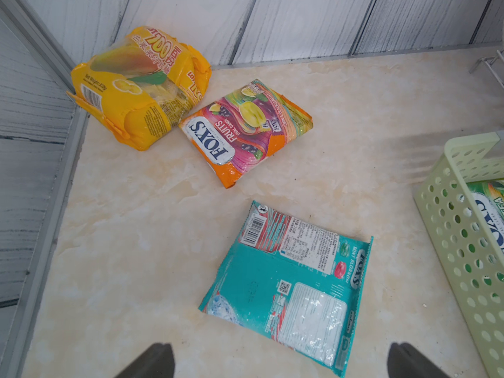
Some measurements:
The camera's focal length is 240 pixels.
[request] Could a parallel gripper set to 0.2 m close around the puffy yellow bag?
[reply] Yes
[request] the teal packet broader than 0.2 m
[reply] No
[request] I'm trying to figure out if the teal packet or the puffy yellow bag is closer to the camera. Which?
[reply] The teal packet
